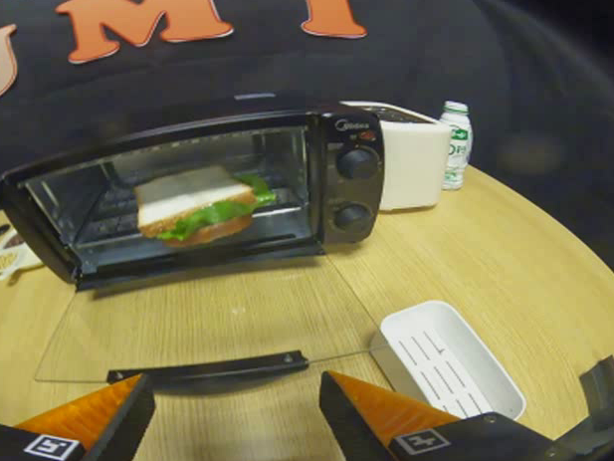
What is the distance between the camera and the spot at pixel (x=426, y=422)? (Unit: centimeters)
8.8 cm.
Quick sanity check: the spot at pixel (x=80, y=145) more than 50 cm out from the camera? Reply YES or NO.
NO
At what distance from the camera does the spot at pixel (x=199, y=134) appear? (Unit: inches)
Approximately 9.6 in.
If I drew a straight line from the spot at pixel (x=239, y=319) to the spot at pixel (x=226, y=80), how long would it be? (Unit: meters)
0.623 m
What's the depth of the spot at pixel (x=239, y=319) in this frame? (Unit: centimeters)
Looks like 29.5 cm.
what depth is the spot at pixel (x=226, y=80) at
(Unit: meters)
Approximately 0.656 m.
